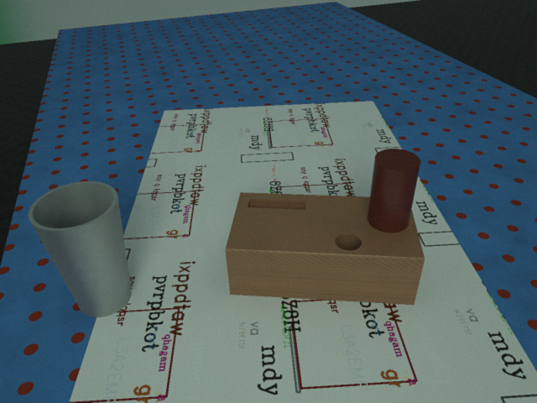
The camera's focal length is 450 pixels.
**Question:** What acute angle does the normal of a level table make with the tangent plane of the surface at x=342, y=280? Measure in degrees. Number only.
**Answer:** 0

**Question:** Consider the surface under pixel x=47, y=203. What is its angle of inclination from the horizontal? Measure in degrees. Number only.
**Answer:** 84

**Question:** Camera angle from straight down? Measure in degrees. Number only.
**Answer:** 55

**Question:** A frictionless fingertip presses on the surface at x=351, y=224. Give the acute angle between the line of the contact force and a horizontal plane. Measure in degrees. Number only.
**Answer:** 90

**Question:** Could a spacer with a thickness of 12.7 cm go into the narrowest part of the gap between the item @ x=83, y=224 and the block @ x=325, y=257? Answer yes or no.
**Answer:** No.

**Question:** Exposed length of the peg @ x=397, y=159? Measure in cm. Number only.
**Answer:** 6.3

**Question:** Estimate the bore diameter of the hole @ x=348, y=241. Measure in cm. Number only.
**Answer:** 2.2

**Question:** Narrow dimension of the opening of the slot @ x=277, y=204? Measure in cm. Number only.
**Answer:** 1.4

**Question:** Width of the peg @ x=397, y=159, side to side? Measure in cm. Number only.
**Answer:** 3.6

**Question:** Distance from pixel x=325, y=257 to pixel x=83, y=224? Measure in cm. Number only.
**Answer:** 18.9

